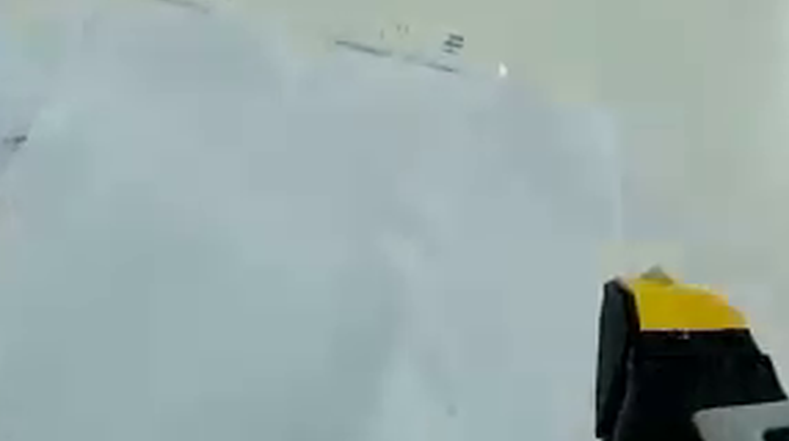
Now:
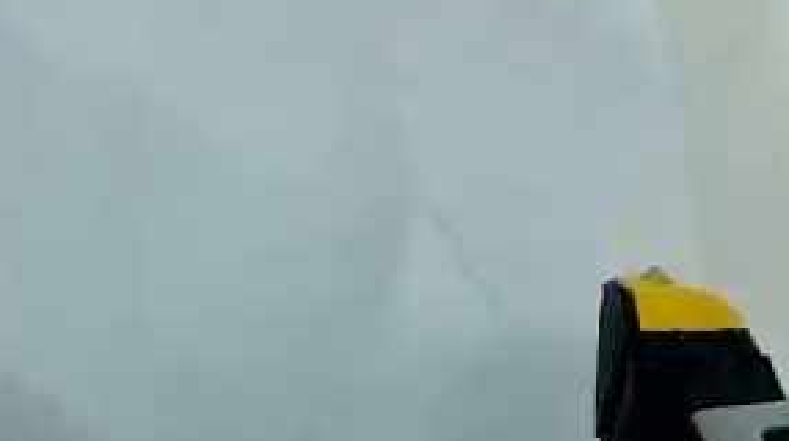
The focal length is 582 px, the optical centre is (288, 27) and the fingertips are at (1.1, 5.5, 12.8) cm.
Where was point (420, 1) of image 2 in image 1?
[417, 145]
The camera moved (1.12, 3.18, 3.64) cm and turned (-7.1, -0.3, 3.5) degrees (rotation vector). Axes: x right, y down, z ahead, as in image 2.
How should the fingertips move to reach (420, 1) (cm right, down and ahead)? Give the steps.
Same point in image 1: (417, 145)
Lens distortion: too large to triangulate
Depth by eye ≈ 25.0 cm
Right of the camera = (x − centre x) × depth / focal length = (420 − 288) × 25.0 / 582 = 5.7 cm
Down from the camera = (y − centre y) × depth / focal length = (1 − 27) × 25.0 / 582 = -1.1 cm
From the fingertips = (right, down, depth) − fingertips = (5.7, -1.1, 25.0) − (1.1, 5.5, 12.8) = (4.6, -6.6, 12.2) cm
Would the fingertips close on that exact spot? no
